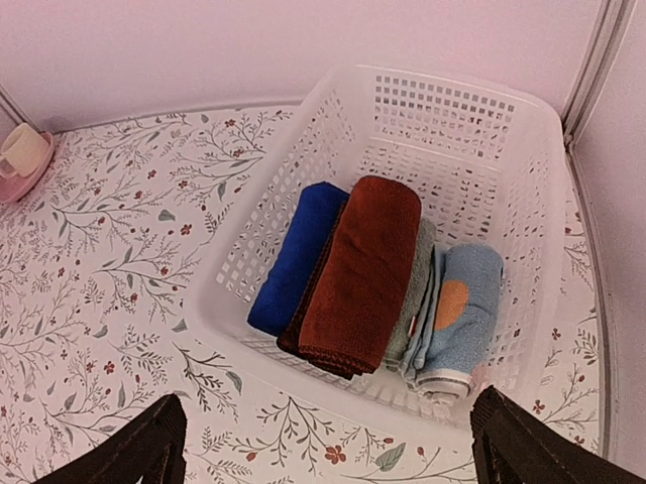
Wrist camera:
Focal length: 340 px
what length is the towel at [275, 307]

14.6 centimetres

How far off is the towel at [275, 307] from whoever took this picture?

27.1 centimetres

